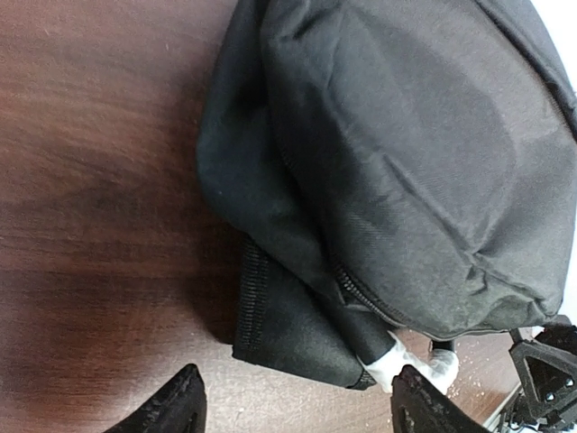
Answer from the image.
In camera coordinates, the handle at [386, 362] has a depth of 12.2 cm.
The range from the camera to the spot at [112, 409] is 10.3 cm.
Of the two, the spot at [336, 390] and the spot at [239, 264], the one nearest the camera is the spot at [239, 264].
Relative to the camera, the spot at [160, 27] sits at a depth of 13.3 cm.
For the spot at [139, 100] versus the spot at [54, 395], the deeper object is the spot at [139, 100].
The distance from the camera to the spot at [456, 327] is 13.4 cm.
